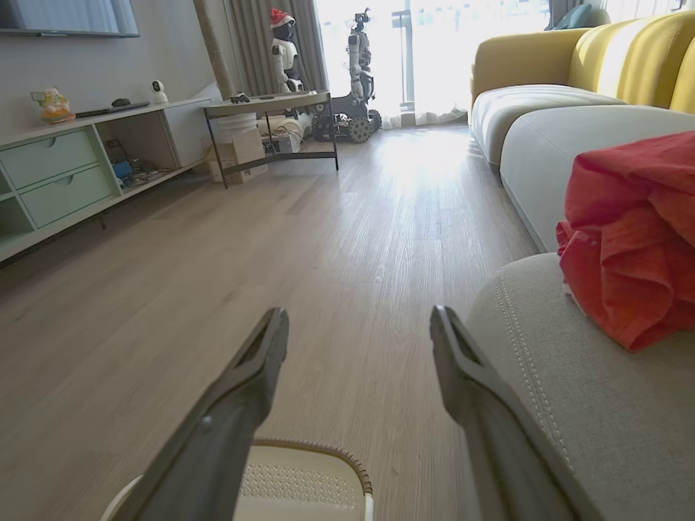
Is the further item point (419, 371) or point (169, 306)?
point (169, 306)

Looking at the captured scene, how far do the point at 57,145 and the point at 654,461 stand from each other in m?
1.928

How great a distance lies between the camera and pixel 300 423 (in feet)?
2.264

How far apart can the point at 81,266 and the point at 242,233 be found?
0.663m

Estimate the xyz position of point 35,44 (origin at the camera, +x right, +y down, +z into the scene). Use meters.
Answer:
(-1.524, -1.058, 1.724)

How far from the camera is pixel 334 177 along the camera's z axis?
2239mm

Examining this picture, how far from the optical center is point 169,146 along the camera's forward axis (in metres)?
2.075

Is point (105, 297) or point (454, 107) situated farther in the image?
point (454, 107)

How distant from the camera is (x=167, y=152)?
209.5 cm

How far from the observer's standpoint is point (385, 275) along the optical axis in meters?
1.140

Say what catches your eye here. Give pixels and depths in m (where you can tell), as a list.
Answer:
- long grey sofa [546,153]: 1.009 m
- wall-mounted television [17,17]
- pale green drawer cabinet [50,171]: 1.432 m
- bright window [430,51]

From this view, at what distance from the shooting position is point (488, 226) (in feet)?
4.435

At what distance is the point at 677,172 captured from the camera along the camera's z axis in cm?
21.4

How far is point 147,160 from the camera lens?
2.150m

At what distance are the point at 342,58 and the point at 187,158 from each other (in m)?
2.117

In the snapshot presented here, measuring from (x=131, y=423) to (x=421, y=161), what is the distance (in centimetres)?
209.9

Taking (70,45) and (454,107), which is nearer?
(70,45)

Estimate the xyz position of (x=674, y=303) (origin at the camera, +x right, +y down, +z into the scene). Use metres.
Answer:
(0.240, 0.032, 0.254)
